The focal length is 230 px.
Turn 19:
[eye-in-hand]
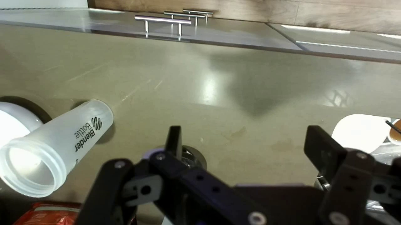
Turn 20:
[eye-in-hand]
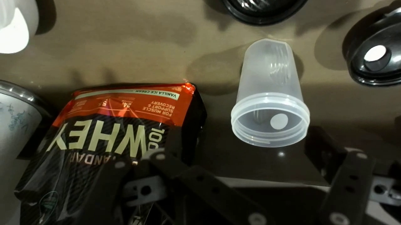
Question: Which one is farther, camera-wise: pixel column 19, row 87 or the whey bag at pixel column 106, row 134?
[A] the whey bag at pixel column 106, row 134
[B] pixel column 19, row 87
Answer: B

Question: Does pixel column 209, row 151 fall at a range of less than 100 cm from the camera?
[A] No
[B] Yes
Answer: B

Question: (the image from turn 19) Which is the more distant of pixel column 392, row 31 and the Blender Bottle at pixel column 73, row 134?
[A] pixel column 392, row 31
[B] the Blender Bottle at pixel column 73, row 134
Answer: A

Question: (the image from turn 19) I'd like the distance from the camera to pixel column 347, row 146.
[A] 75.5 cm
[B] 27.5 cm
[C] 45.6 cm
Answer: C

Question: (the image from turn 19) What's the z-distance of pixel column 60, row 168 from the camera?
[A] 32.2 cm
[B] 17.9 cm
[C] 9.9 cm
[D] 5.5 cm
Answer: A

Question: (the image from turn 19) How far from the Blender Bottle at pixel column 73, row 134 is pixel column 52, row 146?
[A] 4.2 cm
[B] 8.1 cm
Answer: A

